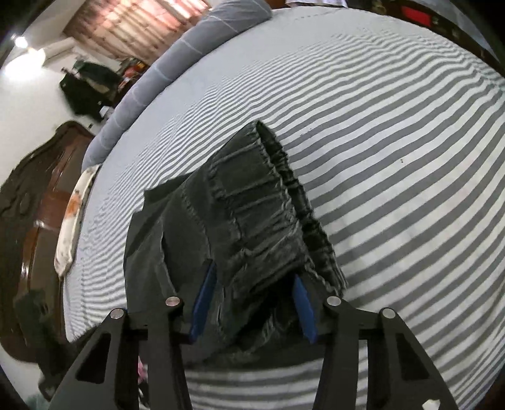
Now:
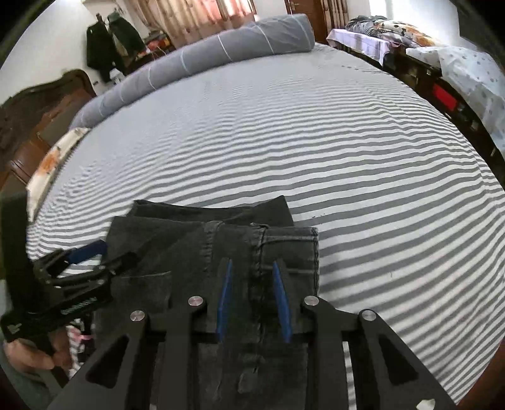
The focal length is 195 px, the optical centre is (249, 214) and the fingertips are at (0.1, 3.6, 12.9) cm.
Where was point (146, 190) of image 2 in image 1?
[156, 179]
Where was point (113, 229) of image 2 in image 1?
[132, 225]
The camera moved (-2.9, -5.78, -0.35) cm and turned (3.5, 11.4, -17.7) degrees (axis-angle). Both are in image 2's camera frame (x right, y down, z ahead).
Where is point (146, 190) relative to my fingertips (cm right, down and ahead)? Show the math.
In image 1: (156, 179)
Lens distortion: too large to triangulate
Depth ≈ 27.7 cm
Right of the camera ≈ -16.4 cm
Down from the camera ≈ -3.9 cm
Offset = (right, down, depth) - fingertips = (-16.4, -3.9, 27.7) - (0.1, 3.6, 12.9) = (-16.5, -7.5, 14.8) cm
If I closed now, would that point be between the fingertips? no
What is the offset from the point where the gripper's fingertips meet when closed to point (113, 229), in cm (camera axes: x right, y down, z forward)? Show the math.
In image 1: (132, 225)
Lens distortion: too large to triangulate
Depth ≈ 21.2 cm
Right of the camera ≈ -18.2 cm
Down from the camera ≈ 2.0 cm
Offset = (right, down, depth) - fingertips = (-18.2, 2.0, 21.2) - (0.1, 3.6, 12.9) = (-18.3, -1.6, 8.3) cm
If I closed now, would that point be between the fingertips? no
